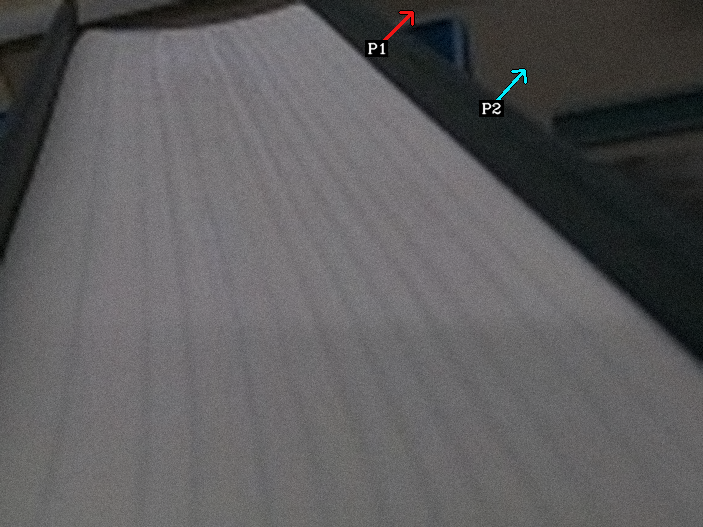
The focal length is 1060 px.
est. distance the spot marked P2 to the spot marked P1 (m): 0.17
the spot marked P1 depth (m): 1.49
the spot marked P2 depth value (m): 1.52
